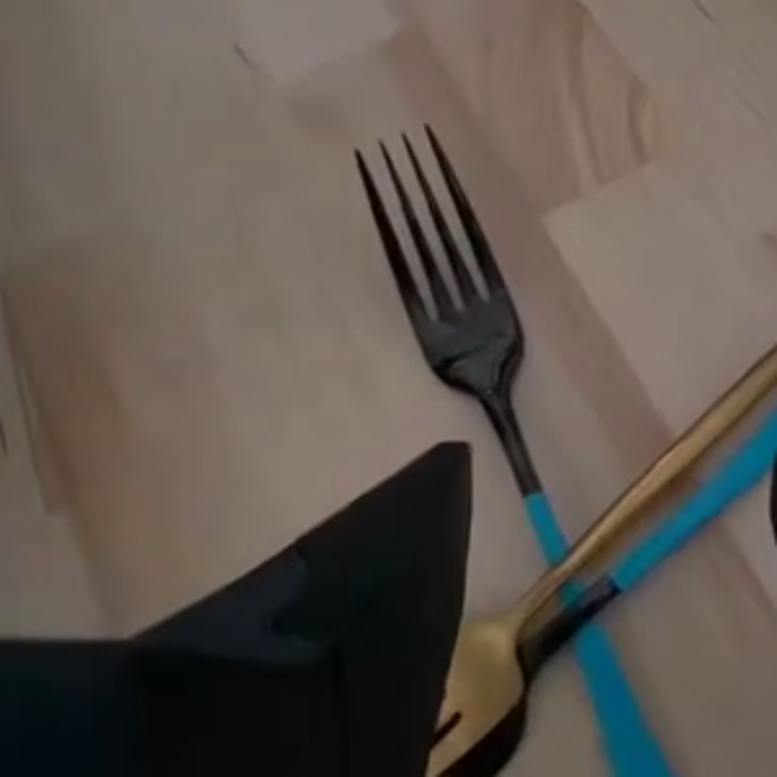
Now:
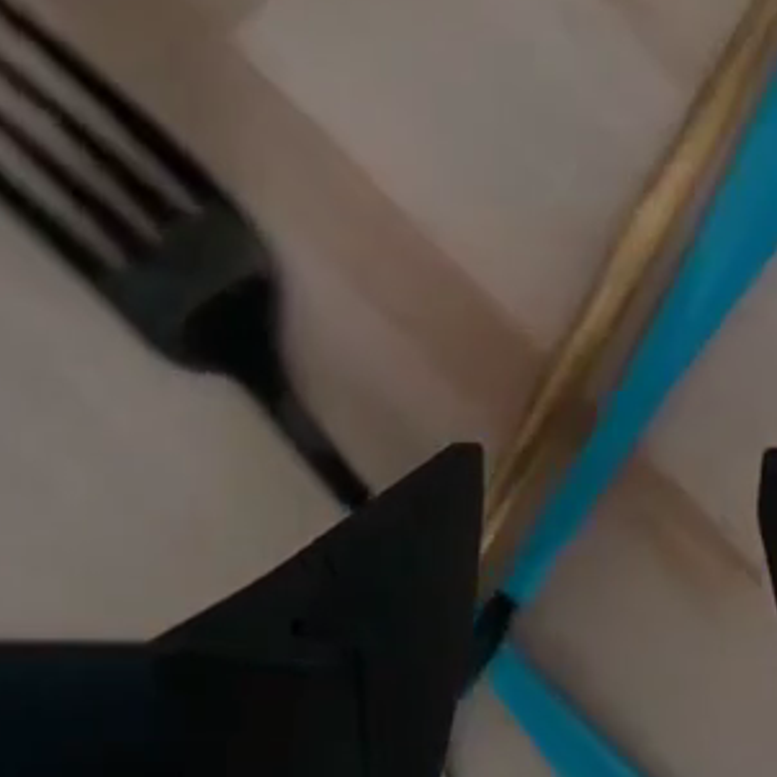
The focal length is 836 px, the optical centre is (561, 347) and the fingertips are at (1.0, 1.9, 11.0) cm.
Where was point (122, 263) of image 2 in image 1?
[435, 317]
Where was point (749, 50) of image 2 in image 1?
out of view
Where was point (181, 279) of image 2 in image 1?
[462, 333]
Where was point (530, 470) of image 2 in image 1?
[646, 508]
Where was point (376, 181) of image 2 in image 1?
[599, 314]
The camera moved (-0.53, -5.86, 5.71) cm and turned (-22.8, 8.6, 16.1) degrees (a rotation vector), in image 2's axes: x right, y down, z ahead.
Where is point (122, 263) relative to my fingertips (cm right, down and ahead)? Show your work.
In image 1: (435, 317)
Lens distortion: small
Without the rotation = (435, 317) rotated by (22.8, -8.6, -16.1) degrees = (230, 19)
Parallax in y = 19 − 263 = -244 px
Pixels from centre = 19 − 347 = -328 px
Depth = (focal length × move down − pixels from centre × move ahead) ÷ parallax = (836 × (-5.86) − (-328) × 5.71) ÷ (-244) = (-4898.96 − (-1872.88)) ÷ (-244) = -3026.08 ÷ (-244) = 12.4 cm
Right of the camera = (x − centre x) × depth ÷ focal length = (122 − 561) × 12.4 ÷ 836 = -6.5 cm
Down from the camera = (y − centre y) × depth ÷ focal length = (263 − 347) × 12.4 ÷ 836 = -1.2 cm
From the fingertips = (right, down, depth) − fingertips = (-6.5, -1.2, 12.4) − (1.0, 1.9, 11.0) = (-7.5, -3.1, 1.4) cm
Is that point where the fingertips would close? no
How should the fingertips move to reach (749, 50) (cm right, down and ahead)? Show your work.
In image 1: out of view, so can't triangulate
Depth by eye ≈ 12.4 cm
Right of the camera = (x − centre x) × depth ÷ focal length = (749 − 561) × 12.4 ÷ 836 = 2.8 cm
Down from the camera = (y − centre y) × depth ÷ focal length = (50 − 347) × 12.4 ÷ 836 = -4.4 cm
From the fingertips = (right, down, depth) − fingertips = (2.8, -4.4, 12.4) − (1.0, 1.9, 11.0) = (1.8, -6.3, 1.4) cm
Is that point where the fingertips would close? no
